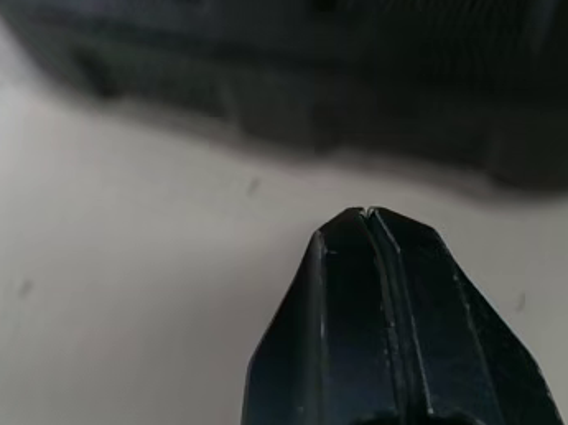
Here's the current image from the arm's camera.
* **farther item, the spot at (461,203) vs the spot at (382,216):** spot at (461,203)
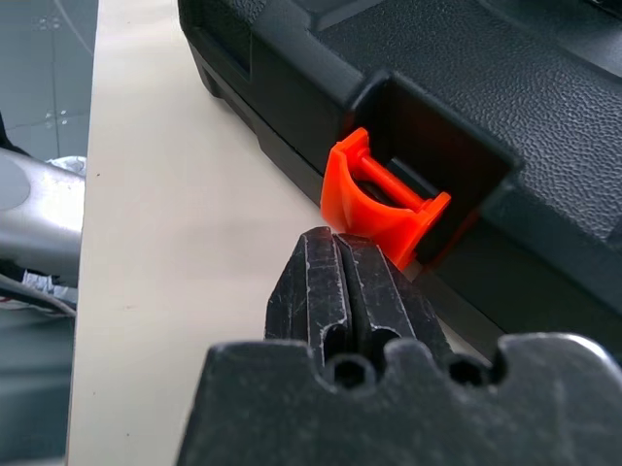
* **farther item, the small orange latch at (384,200) vs the spot at (152,284):** spot at (152,284)
